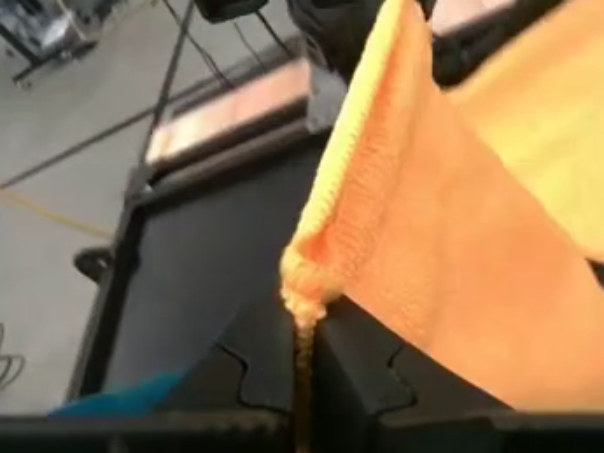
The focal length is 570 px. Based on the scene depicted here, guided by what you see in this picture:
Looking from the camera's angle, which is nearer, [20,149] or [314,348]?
[314,348]

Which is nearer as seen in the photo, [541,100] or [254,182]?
[541,100]

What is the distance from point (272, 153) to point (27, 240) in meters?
2.62

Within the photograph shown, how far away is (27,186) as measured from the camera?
3.28m

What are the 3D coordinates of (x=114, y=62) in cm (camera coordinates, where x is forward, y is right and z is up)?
(367.8, -127.4, 111.6)

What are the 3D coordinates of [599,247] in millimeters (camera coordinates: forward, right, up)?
(419, 206, -14)

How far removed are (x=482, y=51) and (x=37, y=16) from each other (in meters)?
4.70

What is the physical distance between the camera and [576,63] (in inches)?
19.89

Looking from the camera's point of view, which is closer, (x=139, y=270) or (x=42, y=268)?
(x=139, y=270)

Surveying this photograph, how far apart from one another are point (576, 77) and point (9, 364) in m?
2.44

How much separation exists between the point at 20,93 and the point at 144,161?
4.19 meters

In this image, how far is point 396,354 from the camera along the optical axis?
2.90 inches

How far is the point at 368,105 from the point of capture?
0.11 meters

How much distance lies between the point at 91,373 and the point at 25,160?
334.8 cm

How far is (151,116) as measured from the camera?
2.91 metres

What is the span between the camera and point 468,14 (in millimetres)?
619

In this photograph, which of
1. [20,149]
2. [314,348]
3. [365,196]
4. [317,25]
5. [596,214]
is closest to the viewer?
[314,348]

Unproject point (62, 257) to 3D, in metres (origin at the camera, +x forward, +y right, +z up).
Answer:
(2.581, -1.140, -0.151)

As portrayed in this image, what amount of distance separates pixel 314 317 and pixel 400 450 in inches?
1.27

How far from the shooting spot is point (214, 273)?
625mm

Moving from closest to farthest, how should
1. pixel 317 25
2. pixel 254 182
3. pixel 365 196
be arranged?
pixel 365 196, pixel 317 25, pixel 254 182

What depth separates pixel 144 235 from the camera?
743mm

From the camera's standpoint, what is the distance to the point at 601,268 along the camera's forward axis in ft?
1.38
